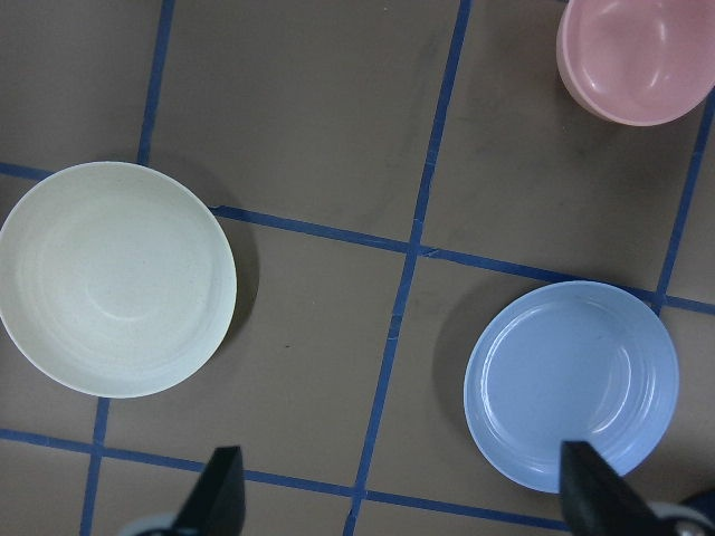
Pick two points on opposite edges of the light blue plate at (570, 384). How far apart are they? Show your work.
Real span ≈ 20.2 cm
Opposite edges: (465, 414), (676, 354)
Span in pixels = √((676 − 465)² + (414 − 354)²) = 219 px
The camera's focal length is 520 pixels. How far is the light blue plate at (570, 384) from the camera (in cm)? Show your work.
Depth = focal length × real span ÷ span in pixels = 520 × 20.2 ÷ 219 = 48.0 cm
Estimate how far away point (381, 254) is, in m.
0.469
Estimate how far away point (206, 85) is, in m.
0.443
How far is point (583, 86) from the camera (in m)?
0.446
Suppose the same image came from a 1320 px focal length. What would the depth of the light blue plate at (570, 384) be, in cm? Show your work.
Depth = focal length × real span ÷ span in pixels = 1320 × 20.2 ÷ 219 = 121.8 cm
